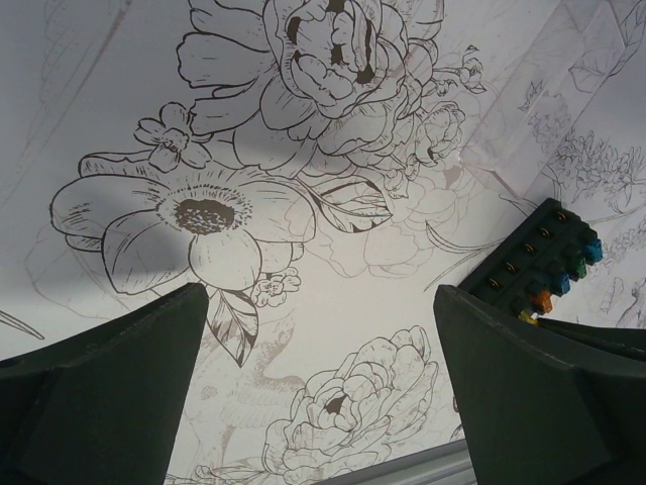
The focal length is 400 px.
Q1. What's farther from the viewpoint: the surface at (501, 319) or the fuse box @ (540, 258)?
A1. the fuse box @ (540, 258)

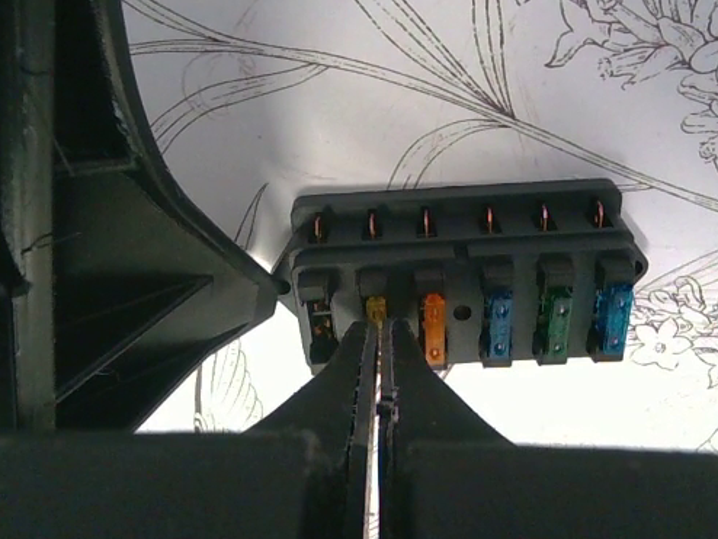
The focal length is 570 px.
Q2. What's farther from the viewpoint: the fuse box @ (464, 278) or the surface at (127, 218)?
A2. the fuse box @ (464, 278)

